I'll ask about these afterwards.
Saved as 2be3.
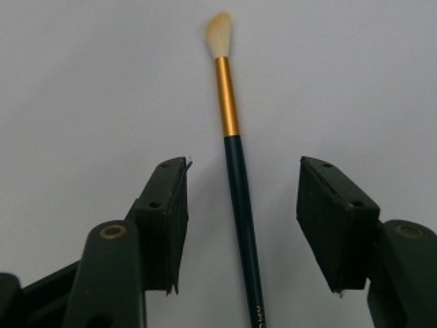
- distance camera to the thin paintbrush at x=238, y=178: 12.9 cm
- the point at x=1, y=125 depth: 13.7 cm
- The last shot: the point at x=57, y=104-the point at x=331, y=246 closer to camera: the point at x=331, y=246
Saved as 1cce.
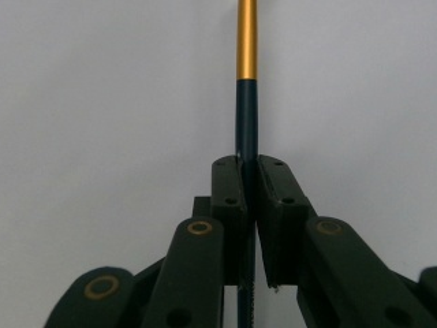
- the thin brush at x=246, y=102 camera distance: 9.1 cm
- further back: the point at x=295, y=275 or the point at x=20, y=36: the point at x=20, y=36
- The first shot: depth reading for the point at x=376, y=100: 13.2 cm
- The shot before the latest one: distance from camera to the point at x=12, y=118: 13.7 cm
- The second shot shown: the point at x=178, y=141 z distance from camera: 12.7 cm
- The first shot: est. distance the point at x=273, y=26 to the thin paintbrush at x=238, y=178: 7.2 cm
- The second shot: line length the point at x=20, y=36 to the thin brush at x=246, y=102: 11.4 cm
